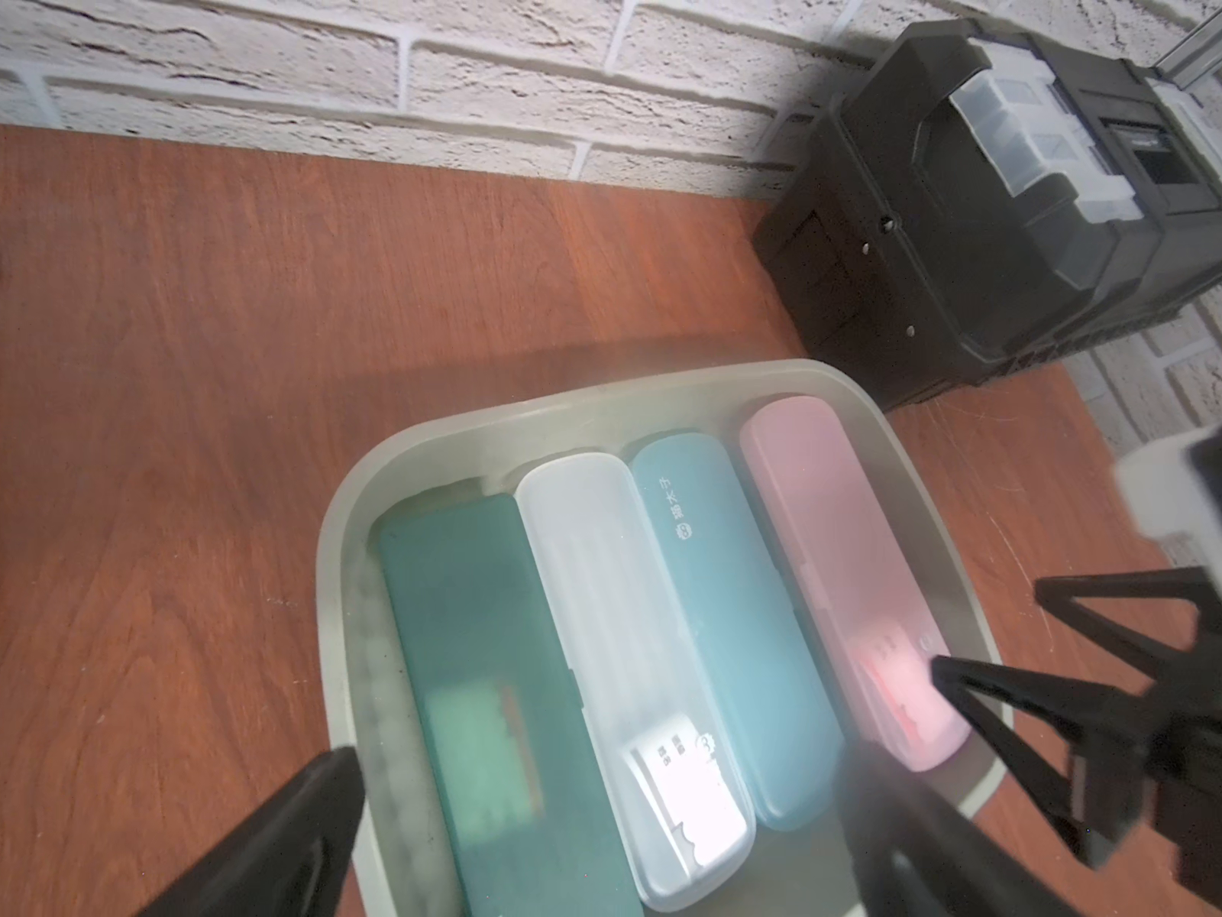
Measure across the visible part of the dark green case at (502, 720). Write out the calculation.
Physical size: about 7.2 cm
Edges: (424, 743), (580, 698)
Size in pixels = sqrt((580 - 424)^2 + (743 - 698)^2) = 162 px
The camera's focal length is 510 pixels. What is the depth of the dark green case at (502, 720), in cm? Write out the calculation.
Distance = focal length * physical size / size in pixels = 510 * 7.2 / 162 = 22.7 cm
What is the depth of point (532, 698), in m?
0.244
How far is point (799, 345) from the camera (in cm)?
43.4
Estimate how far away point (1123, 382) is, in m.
0.577
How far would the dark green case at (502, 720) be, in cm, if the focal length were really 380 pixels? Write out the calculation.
Distance = focal length * physical size / size in pixels = 380 * 7.2 / 162 = 16.9 cm
